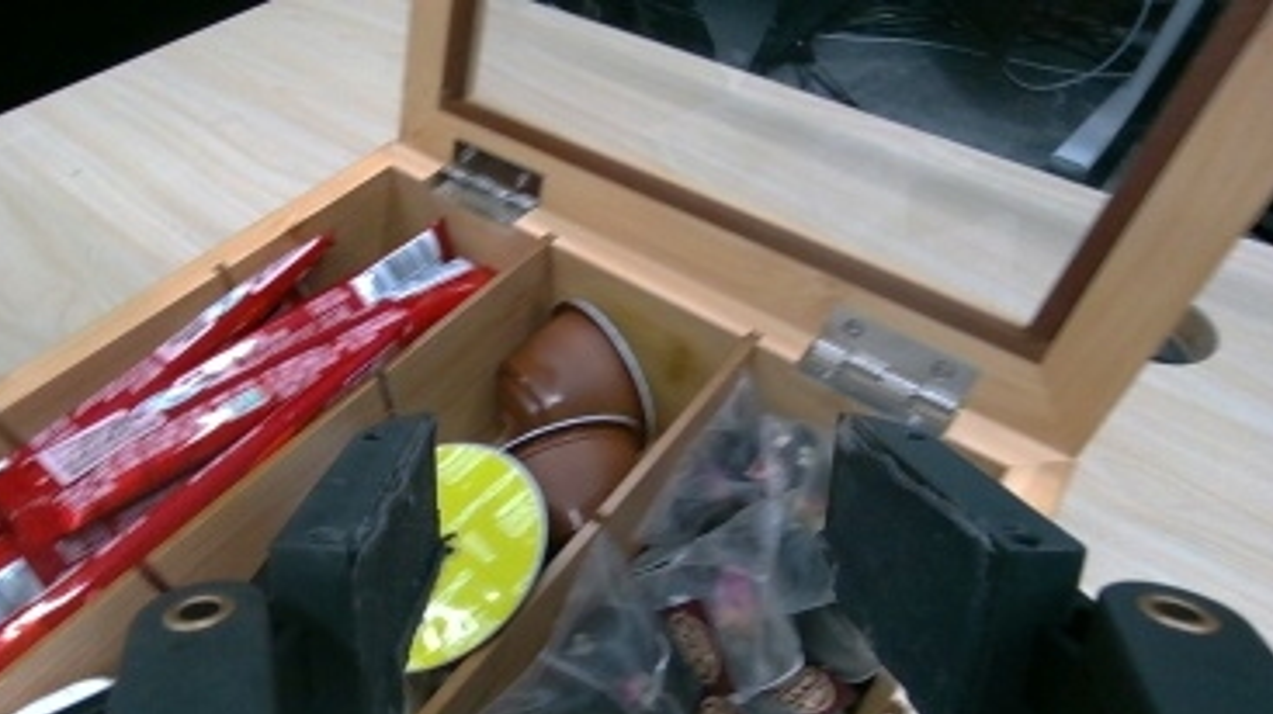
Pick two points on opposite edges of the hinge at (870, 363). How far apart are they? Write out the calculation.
True span ≈ 3.8 cm
Opposite edges: (819, 340), (960, 405)
Span in the image = √((960 - 819)² + (405 - 340)²) = 155 px
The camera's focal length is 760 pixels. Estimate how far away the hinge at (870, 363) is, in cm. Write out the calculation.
Depth = focal length × true span / span in the image = 760 × 3.8 / 155 = 18.6 cm
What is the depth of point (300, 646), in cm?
6.1
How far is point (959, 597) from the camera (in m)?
0.068
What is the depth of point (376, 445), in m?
0.079
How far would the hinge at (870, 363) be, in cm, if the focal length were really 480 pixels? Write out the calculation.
Depth = focal length × true span / span in the image = 480 × 3.8 / 155 = 11.8 cm
